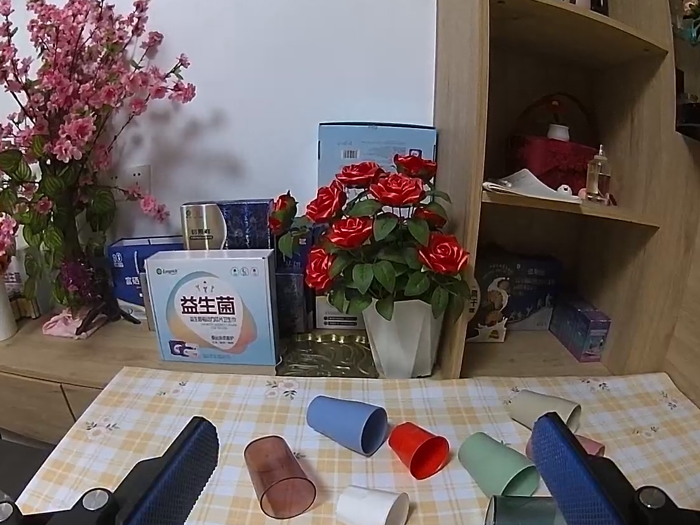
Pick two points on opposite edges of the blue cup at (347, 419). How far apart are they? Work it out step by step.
Real size ~ 6.5 cm
Endpoints: (338, 443), (356, 401)
Size in pixels = sqrt((356 - 338)**2 + (443 - 401)**2) = 46 px
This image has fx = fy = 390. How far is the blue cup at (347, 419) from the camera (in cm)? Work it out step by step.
Distance = focal length * real size / size in pixels = 390 * 6.5 / 46 = 55.1 cm
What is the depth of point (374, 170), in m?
0.599
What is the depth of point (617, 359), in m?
0.765
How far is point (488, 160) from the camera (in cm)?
87.3
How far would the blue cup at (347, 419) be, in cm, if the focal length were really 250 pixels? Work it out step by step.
Distance = focal length * real size / size in pixels = 250 * 6.5 / 46 = 35.3 cm
